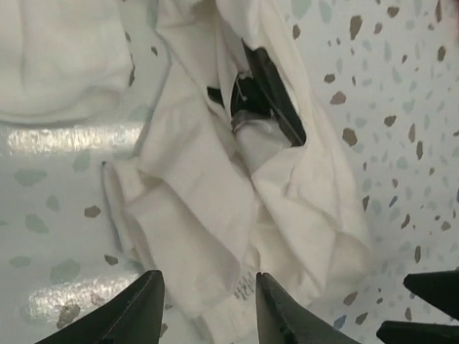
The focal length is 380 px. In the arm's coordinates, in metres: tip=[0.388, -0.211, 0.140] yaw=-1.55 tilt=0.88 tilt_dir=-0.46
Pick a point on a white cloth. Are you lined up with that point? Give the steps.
White cloth: at (24, 52)
Going straight down, the gripper lands at: (126, 238)
Offset right in the image ≈ -0.057 m
Offset up in the image ≈ 0.113 m
Image right, in the arm's axes = (cos(yaw), sin(yaw)) = (cos(-1.55), sin(-1.55)) = (0.021, -1.000)
Image up, in the arm's axes = (-sin(yaw), cos(yaw)) = (1.000, 0.021)
Move = offset right × image right + offset up × image up = -0.057 × (0.021, -1.000) + 0.113 × (1.000, 0.021) = (0.112, 0.059) m
New position = tip + move = (0.388, -0.211) + (0.112, 0.059) = (0.500, -0.152) m
Distance to move = √(0.112² + 0.059²) = 0.127 m
Lined up (within 0.02 m)? 0.127 ≥ 0.02, so no
